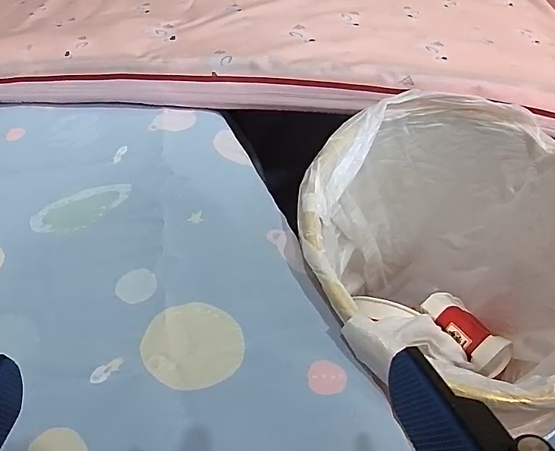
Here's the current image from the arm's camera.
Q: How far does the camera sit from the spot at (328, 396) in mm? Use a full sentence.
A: By my estimate, the spot at (328, 396) is 214 millimetres from the camera.
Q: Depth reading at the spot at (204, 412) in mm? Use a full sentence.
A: The z-distance from the camera to the spot at (204, 412) is 208 millimetres.
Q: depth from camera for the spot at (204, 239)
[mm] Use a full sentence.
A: The distance from the camera to the spot at (204, 239) is 280 millimetres.
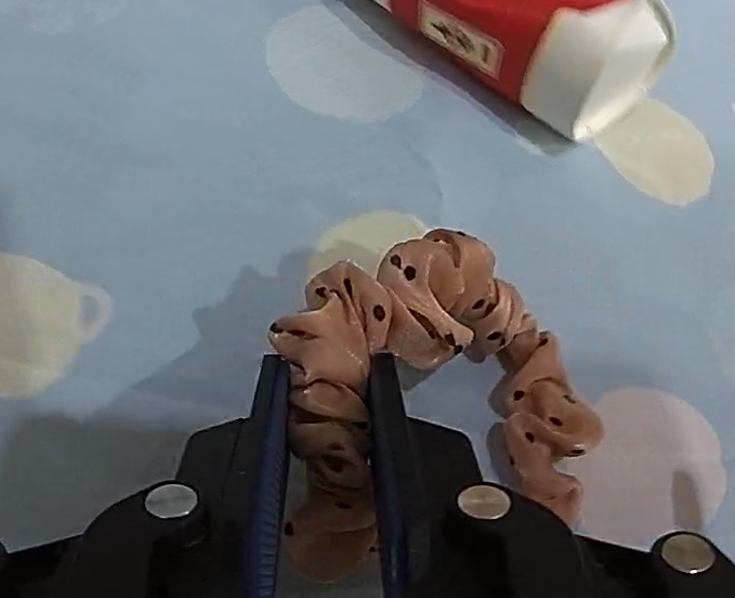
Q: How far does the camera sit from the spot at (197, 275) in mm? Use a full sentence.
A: By my estimate, the spot at (197, 275) is 149 millimetres from the camera.
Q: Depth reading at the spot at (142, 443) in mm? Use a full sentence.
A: The z-distance from the camera to the spot at (142, 443) is 132 millimetres.
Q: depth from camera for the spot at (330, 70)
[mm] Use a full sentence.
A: The distance from the camera to the spot at (330, 70) is 182 millimetres.
